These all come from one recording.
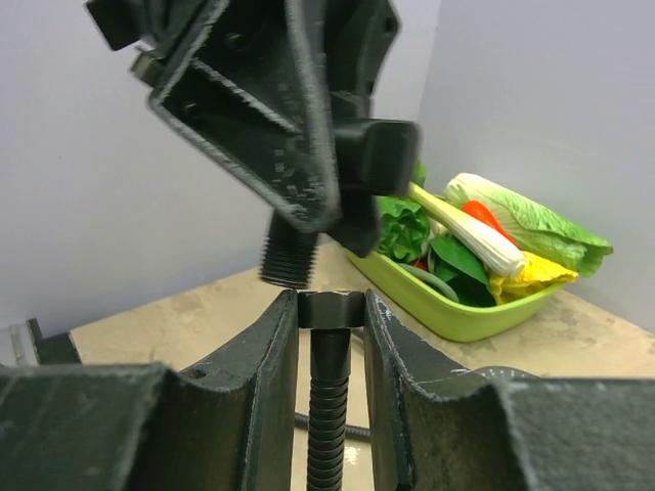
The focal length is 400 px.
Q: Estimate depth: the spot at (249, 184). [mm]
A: 133
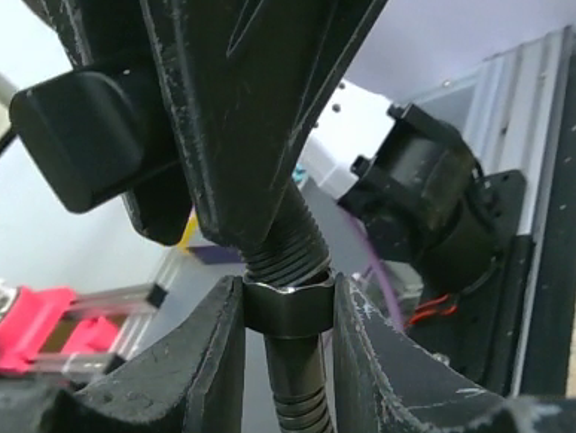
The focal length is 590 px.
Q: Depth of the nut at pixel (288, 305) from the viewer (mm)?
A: 134
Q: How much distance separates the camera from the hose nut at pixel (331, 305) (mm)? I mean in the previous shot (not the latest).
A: 136
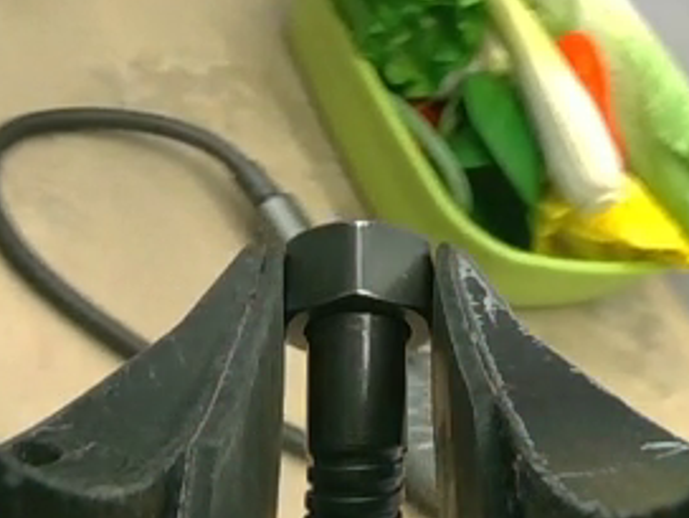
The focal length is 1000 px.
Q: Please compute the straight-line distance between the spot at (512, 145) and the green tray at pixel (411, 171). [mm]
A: 73
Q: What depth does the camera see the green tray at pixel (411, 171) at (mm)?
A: 648
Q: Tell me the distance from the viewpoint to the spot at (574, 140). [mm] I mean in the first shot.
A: 642
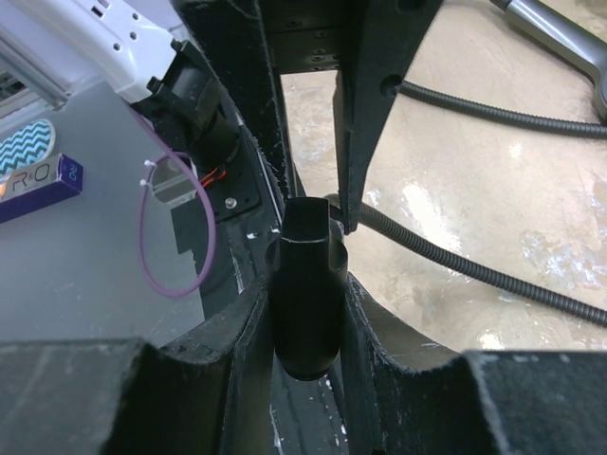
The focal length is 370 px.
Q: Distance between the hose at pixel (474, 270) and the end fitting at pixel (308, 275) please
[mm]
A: 261
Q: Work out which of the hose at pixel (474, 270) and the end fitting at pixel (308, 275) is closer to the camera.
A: end fitting
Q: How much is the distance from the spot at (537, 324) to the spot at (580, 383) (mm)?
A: 344
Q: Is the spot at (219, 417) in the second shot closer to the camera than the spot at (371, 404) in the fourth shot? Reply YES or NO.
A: NO.
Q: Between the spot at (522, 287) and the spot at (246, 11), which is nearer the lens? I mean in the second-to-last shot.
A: spot at (522, 287)
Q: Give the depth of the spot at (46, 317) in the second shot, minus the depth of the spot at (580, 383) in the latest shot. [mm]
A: 866
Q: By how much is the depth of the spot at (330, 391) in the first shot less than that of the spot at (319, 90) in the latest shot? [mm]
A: 344
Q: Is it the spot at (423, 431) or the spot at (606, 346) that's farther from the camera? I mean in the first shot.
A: spot at (606, 346)
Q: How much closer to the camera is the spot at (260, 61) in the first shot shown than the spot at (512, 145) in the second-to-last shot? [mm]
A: 518
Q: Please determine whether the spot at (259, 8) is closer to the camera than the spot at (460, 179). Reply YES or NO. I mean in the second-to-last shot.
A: NO.
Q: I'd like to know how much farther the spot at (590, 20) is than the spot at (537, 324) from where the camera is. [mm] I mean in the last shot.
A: 96
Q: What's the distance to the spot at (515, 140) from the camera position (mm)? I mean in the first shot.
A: 714
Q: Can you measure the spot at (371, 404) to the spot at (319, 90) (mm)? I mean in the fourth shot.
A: 475
